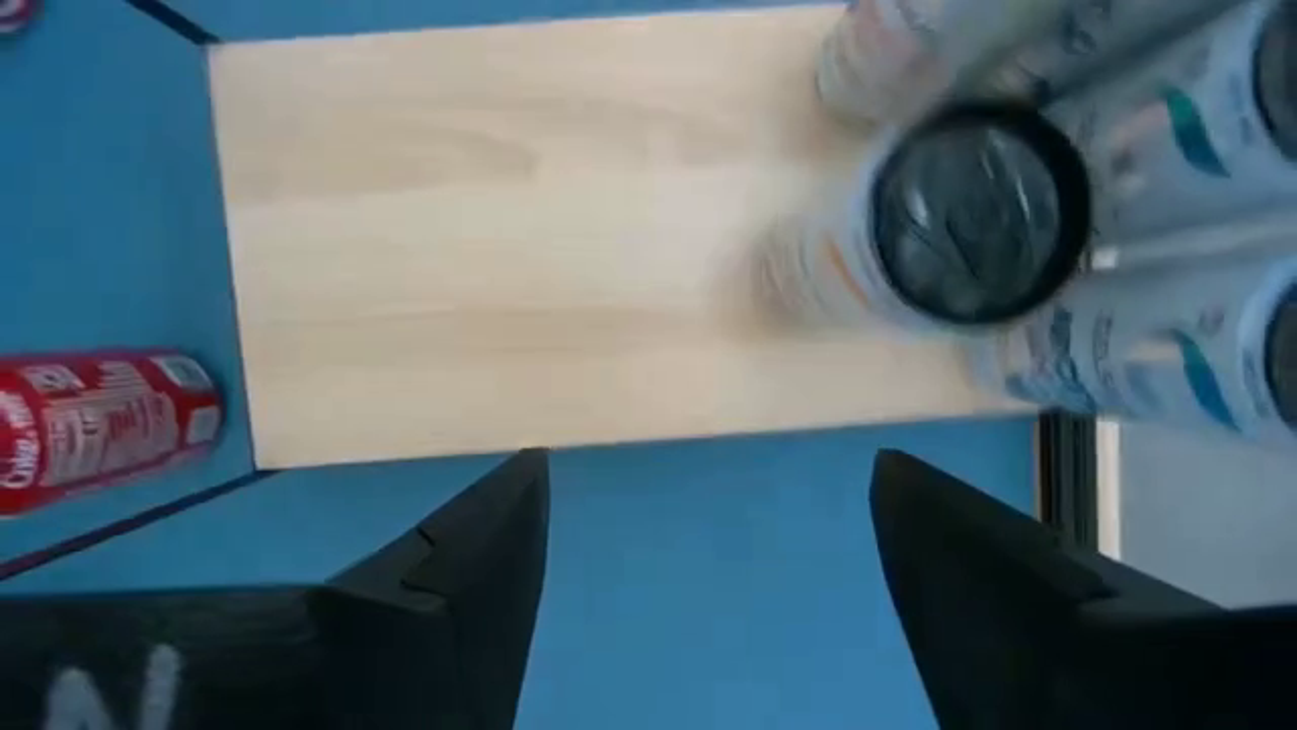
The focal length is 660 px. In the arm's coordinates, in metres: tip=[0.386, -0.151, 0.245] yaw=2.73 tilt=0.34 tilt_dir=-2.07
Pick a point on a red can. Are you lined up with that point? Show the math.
Red can: pixel (110, 414)
Spot straight below the gripper: (667, 401)
Offset right in the image ≈ -0.235 m
Offset up in the image ≈ -0.006 m
Image right, in the arm's axes = (cos(yaw), sin(yaw)) = (cos(2.73), sin(2.73)) = (-0.916, 0.400)
Image up, in the arm's axes = (-sin(yaw), cos(yaw)) = (-0.400, -0.916)
Move = offset right × image right + offset up × image up = -0.235 × (-0.916, 0.400) + (-0.006) × (-0.400, -0.916) = (0.218, -0.089) m
New position = tip + move = (0.386, -0.151) + (0.218, -0.089) = (0.604, -0.240) m
Length of the move = √(0.218² + (-0.089)²) = 0.235 m
Lined up (within 0.02 m)? 0.235 ≥ 0.02, so no
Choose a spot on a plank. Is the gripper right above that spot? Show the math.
Plank: pixel (511, 185)
Spot straight below the gripper: (667, 401)
Offset right in the image ≈ -0.072 m
Offset up in the image ≈ 0.097 m
Image right, in the arm's axes = (cos(yaw), sin(yaw)) = (cos(2.73), sin(2.73)) = (-0.916, 0.400)
Image up, in the arm's axes = (-sin(yaw), cos(yaw)) = (-0.400, -0.916)
Move = offset right × image right + offset up × image up = -0.072 × (-0.916, 0.400) + 0.097 × (-0.400, -0.916) = (0.027, -0.118) m
New position = tip + move = (0.386, -0.151) + (0.027, -0.118) = (0.413, -0.269) m
Length of the move = √(0.027² + (-0.118)²) = 0.121 m
Lined up (within 0.02 m)? 0.121 ≥ 0.02, so no
